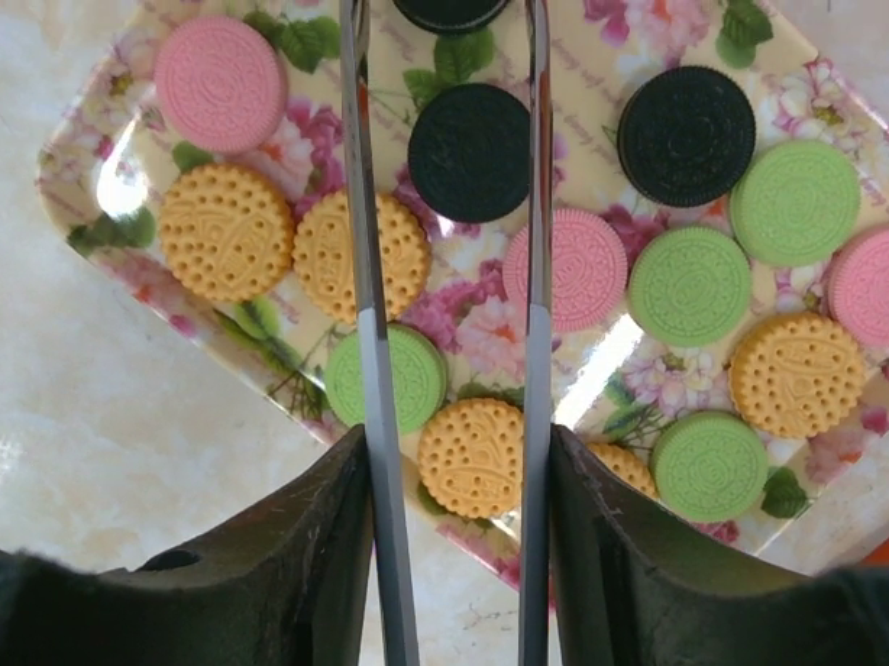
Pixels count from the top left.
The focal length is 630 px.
If the camera were level and pointing due north, would the floral tray at (632,382) be toward the east or west? Format: JSON
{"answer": "east"}
Suppose the black cookie at (687,131) is dragged straight away from the pink cookie at (222,86). Which way does it move in the camera's view, left or right? Format: JSON
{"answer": "right"}
